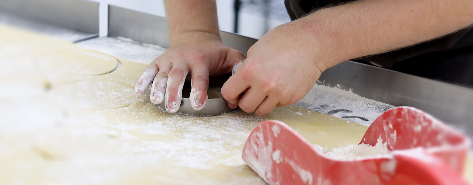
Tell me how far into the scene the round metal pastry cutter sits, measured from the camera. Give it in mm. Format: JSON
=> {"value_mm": 594}
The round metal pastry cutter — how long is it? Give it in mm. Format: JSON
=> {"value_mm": 100}
